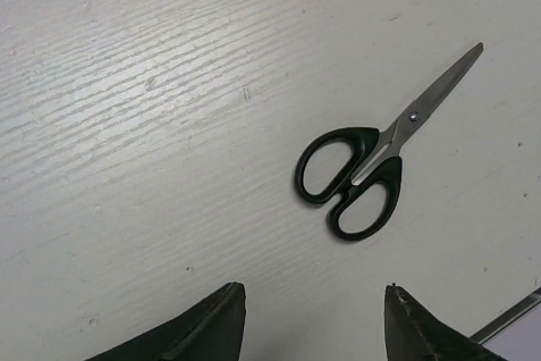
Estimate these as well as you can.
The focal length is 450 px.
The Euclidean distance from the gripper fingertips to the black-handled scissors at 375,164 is 0.14 m.
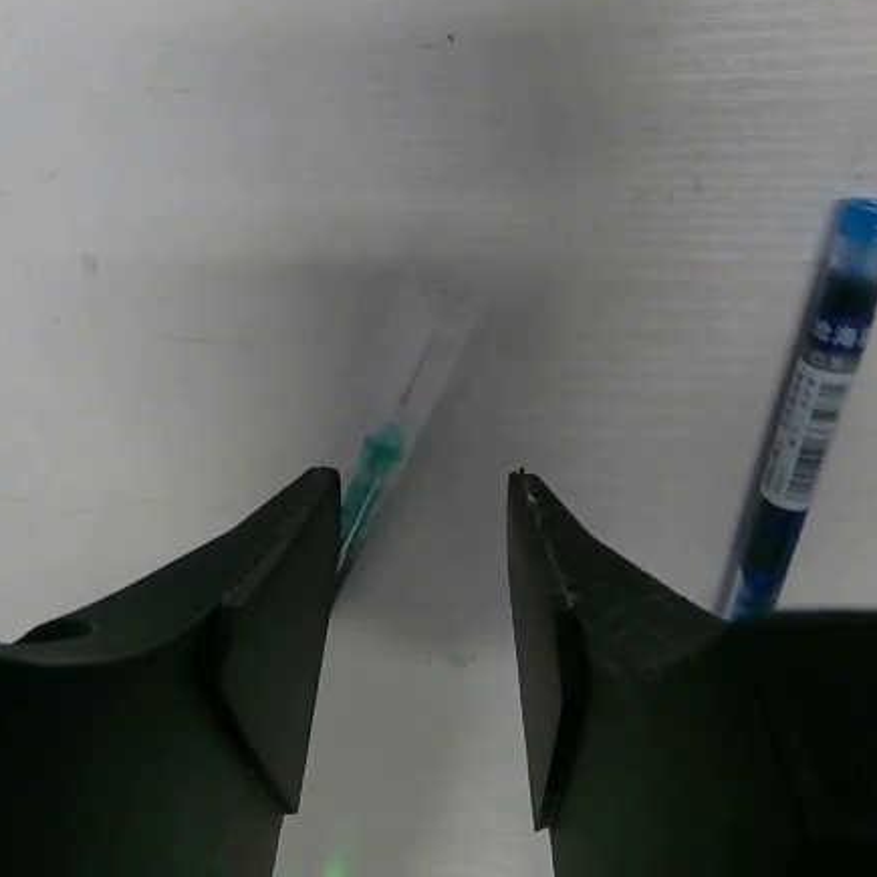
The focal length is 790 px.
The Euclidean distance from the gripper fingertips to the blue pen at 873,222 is 0.09 m.
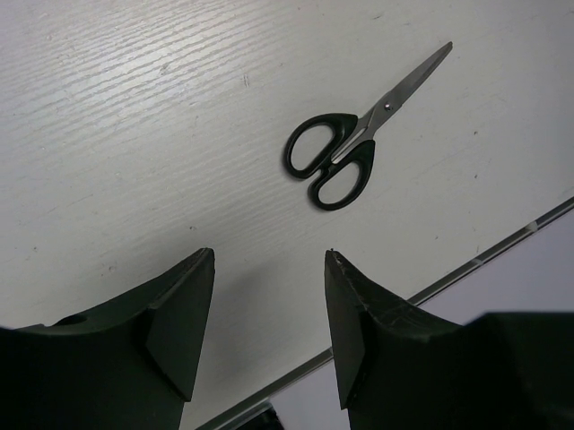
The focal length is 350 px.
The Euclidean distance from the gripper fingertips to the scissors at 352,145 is 0.13 m.
